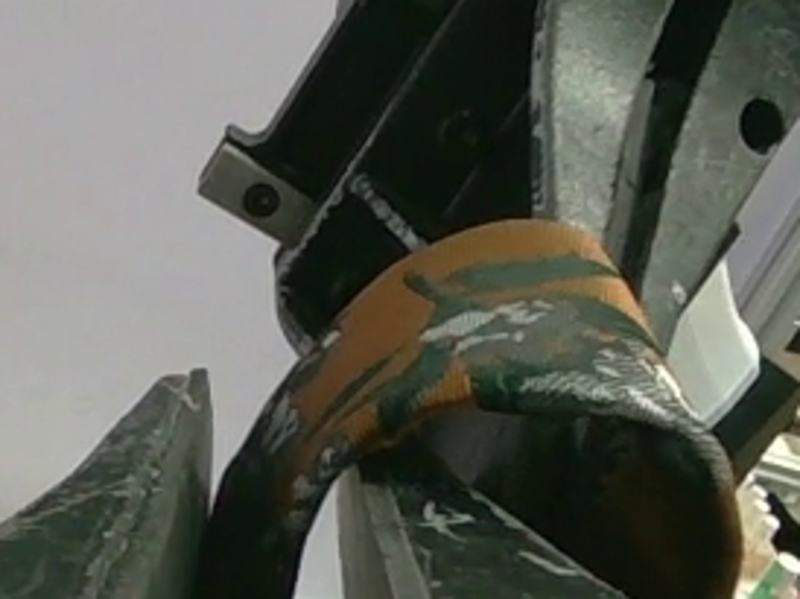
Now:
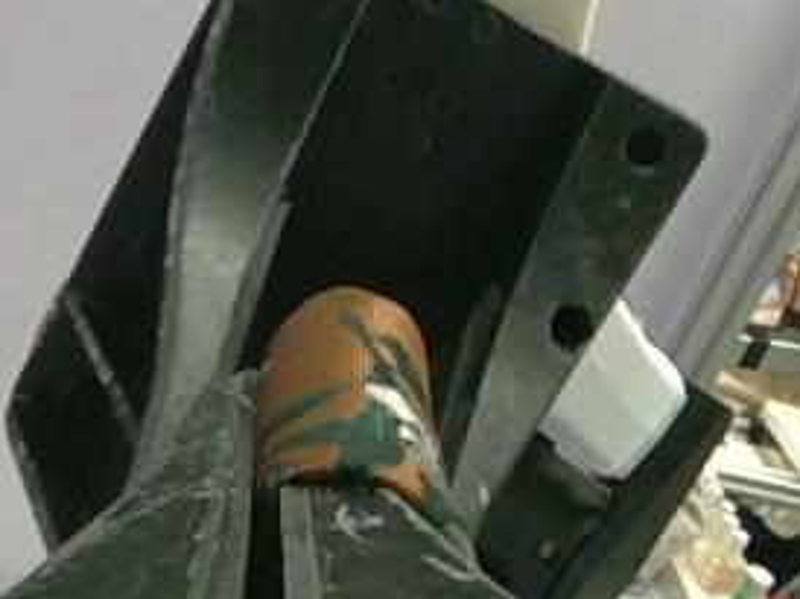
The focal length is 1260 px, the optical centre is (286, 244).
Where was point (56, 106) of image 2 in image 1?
[118, 43]
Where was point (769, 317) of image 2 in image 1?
out of view
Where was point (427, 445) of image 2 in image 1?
moved
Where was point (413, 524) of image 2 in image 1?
on the gripper
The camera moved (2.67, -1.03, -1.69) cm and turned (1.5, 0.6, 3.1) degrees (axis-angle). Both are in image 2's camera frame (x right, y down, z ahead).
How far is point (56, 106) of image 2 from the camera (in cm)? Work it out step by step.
Same point in image 1: (118, 43)
Lens distortion: small
Without the rotation = (118, 43) rotated by (-1.5, -0.6, -3.1) degrees = (95, 86)
Parallax in x = 95 − 56 = 39 px
Pixels from centre = 95 − 286 = -191 px
Depth = (focal length × move right − pixels from centre × move ahead) / parallax = (1260 × 2.67 − (-191) × (-1.69)) / 39 = (3364.2 − 322.79) / 39 = 3041.41 / 39 = 78.0 cm
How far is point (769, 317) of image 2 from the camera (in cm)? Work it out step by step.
Same point in image 1: out of view, so can't triangulate
Depth by eye ≈ 107.2 cm
